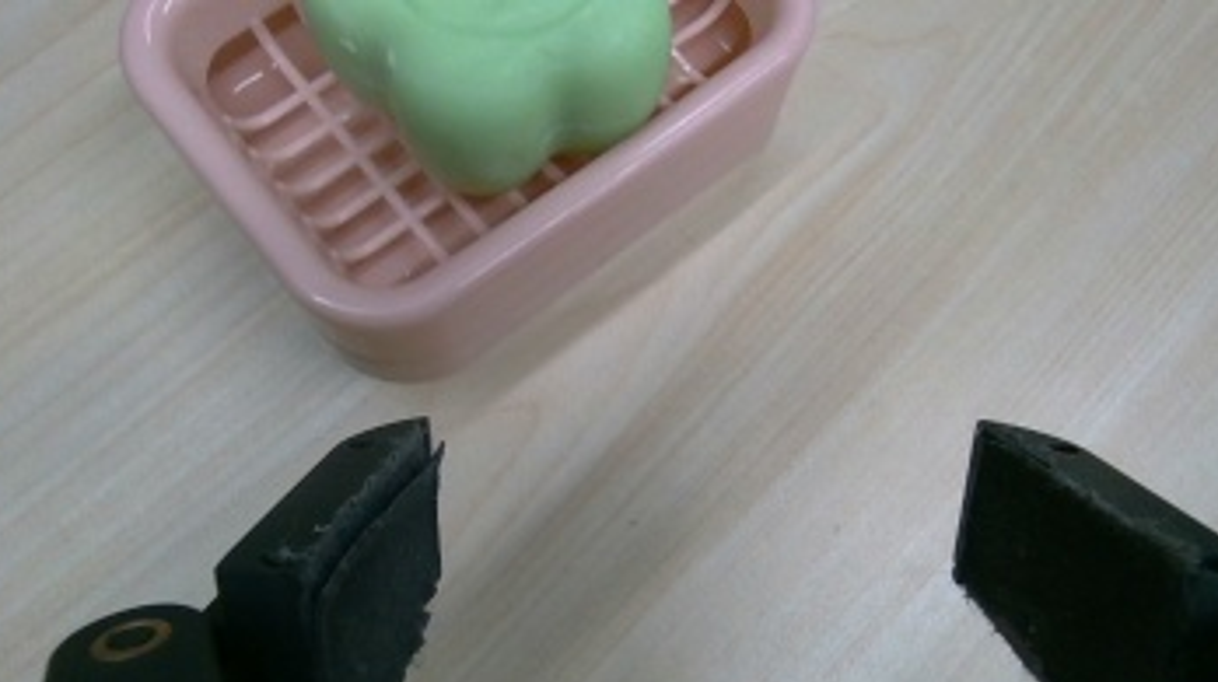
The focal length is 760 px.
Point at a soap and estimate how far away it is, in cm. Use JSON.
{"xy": [495, 82], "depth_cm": 12.4}
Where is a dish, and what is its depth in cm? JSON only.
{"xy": [418, 299], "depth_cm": 13.3}
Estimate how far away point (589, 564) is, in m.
0.161
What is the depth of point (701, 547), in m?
0.165
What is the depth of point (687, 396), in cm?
17.0
